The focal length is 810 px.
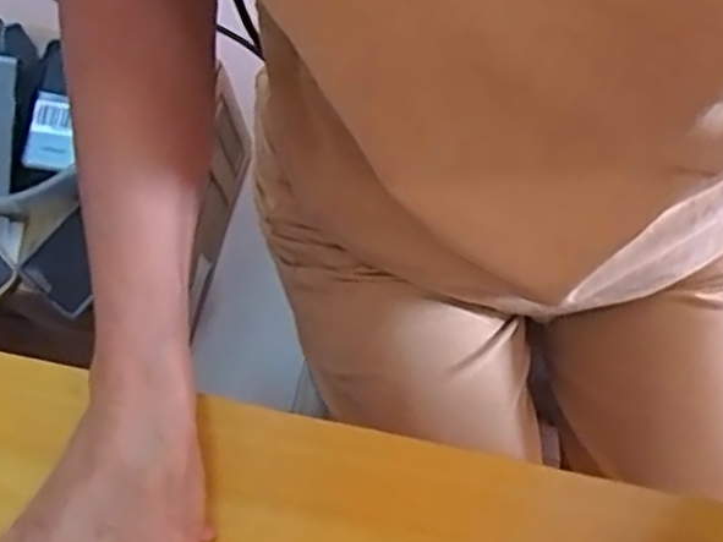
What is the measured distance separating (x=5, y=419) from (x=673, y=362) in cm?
33.7

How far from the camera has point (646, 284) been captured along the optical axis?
0.419 m

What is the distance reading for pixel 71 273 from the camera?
2.373 ft

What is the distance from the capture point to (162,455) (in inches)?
11.25

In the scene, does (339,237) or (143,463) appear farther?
(339,237)

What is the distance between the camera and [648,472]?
408 millimetres

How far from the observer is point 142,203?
1.047 feet

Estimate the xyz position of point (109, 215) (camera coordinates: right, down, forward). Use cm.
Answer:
(-9.8, -2.0, 31.6)

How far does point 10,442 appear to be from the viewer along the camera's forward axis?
0.354m

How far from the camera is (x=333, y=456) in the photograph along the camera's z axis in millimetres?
349

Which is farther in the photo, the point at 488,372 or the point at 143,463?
the point at 488,372

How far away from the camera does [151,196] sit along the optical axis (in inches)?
12.70

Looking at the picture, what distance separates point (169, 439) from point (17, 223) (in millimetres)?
542

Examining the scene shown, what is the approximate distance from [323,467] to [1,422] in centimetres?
14.5

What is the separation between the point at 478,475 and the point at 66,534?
0.168 meters

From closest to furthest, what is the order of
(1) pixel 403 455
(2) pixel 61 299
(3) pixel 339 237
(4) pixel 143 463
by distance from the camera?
(4) pixel 143 463 < (1) pixel 403 455 < (3) pixel 339 237 < (2) pixel 61 299

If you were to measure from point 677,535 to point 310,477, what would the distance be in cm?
15.5

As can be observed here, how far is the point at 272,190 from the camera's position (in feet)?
1.554

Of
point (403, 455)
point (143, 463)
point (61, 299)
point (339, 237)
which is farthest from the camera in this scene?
point (61, 299)

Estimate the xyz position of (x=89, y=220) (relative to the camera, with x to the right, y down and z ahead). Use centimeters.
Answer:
(-10.8, -1.9, 32.2)

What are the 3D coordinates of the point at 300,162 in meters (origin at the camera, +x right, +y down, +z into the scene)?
(-0.032, -0.056, 0.426)

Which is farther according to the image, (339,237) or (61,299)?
(61,299)

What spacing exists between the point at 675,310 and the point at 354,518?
22.5cm
